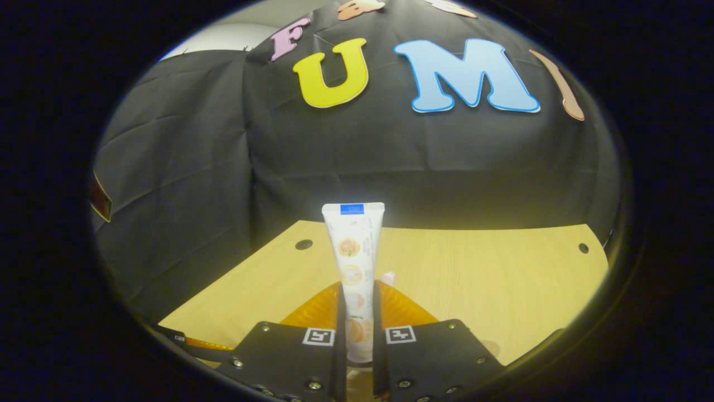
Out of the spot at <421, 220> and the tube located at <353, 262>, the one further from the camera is the spot at <421, 220>.
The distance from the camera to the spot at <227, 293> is 10.6 inches.
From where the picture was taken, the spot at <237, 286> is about 11.7 inches away.
